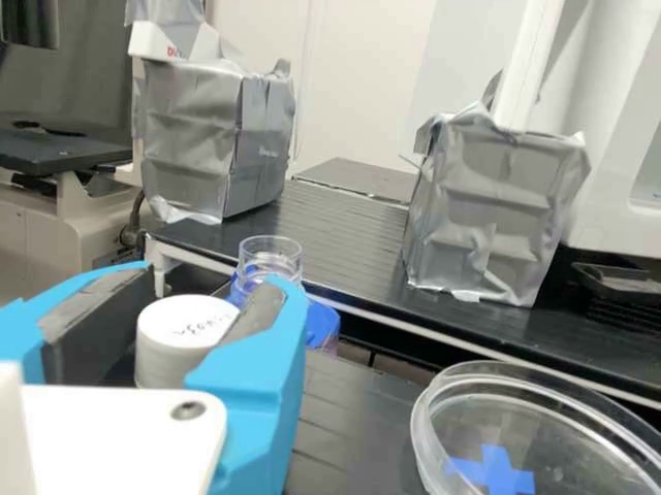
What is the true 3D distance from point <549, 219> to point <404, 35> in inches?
approx. 35.6 in
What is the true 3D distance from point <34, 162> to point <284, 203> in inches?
approx. 8.2 in
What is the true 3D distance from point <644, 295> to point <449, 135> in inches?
approx. 6.5 in
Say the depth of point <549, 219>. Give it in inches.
approx. 11.4 in
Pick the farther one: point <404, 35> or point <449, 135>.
point <404, 35>
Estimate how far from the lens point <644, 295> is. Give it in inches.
approx. 11.6 in
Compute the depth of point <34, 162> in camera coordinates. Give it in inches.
approx. 13.8 in
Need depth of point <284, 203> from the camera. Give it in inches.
approx. 17.8 in
